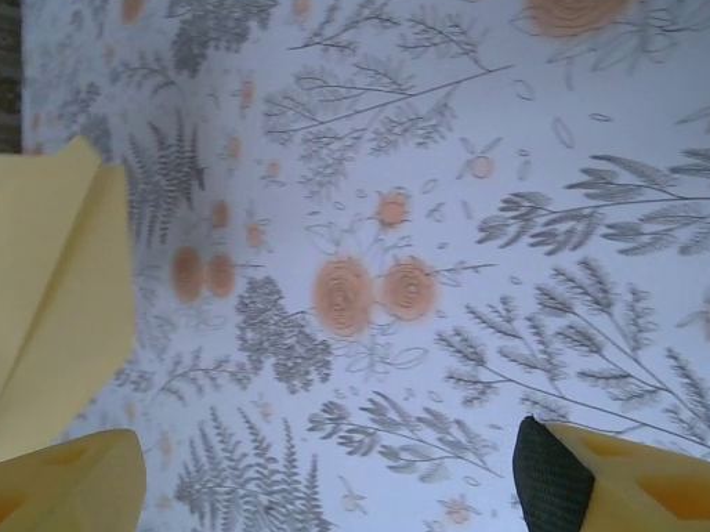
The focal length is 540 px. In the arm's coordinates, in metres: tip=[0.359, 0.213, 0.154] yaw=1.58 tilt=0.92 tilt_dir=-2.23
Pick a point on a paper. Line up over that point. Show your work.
Paper: pixel (21, 283)
Going straight down, the gripper lands at: (608, 362)
Error right in the picture ≈ -0.213 m
Error up in the picture ≈ 0.033 m
Picture right, in the arm's axes = (cos(yaw), sin(yaw)) = (cos(1.58), sin(1.58)) = (-0.009, 1.000)
Picture up, in the arm's axes = (-sin(yaw), cos(yaw)) = (-1.000, -0.009)
Move = error right × picture right + error up × picture up = -0.213 × (-0.009, 1.000) + 0.033 × (-1.000, -0.009) = (-0.031, -0.213) m
Target = tip + move = (0.359, 0.213) + (-0.031, -0.213) = (0.328, 0.000) m
Distance to move = √((-0.031)² + (-0.213)²) = 0.215 m
Lined up already (within 0.02 m)? 0.215 ≥ 0.02, so no
